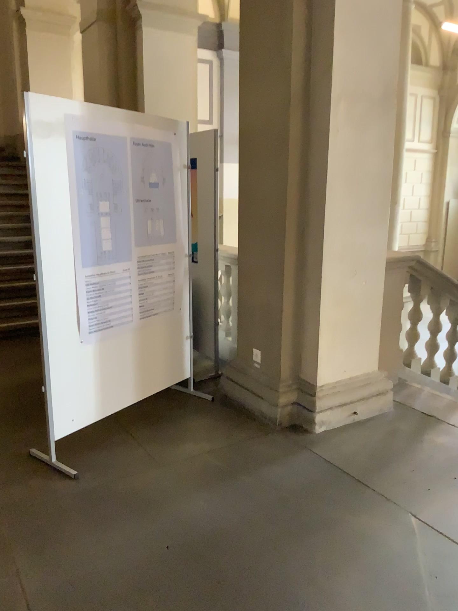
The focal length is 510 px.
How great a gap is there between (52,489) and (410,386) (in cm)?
261

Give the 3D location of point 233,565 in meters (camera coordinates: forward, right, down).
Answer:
(2.04, 0.02, 1.05)

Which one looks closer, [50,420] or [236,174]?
[50,420]

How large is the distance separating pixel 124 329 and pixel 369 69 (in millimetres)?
2152

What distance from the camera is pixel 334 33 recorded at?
9.36 feet

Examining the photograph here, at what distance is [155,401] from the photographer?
11.8ft

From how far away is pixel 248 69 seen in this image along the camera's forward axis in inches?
129

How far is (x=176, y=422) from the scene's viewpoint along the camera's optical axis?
131 inches

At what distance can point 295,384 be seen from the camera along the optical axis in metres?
3.26

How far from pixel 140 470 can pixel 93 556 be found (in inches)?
26.3

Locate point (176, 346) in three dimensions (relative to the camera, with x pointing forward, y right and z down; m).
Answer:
(3.60, -0.38, 0.30)

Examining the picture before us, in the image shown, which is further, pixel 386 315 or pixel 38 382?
pixel 38 382

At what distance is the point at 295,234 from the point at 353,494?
5.01 feet

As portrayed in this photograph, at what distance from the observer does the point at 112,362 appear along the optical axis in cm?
310

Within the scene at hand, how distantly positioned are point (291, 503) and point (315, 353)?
3.40 feet

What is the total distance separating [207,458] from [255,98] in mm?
2236

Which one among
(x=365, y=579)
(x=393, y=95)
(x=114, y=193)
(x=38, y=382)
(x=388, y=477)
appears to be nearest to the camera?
(x=365, y=579)

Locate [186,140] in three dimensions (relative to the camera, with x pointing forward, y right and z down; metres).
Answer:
(3.85, -0.33, -1.24)

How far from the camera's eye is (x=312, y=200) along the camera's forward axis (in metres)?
3.08

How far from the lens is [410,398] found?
3682mm

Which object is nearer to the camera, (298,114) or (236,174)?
(298,114)

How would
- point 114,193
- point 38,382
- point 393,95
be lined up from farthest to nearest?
1. point 38,382
2. point 393,95
3. point 114,193

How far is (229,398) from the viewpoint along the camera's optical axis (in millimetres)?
3684
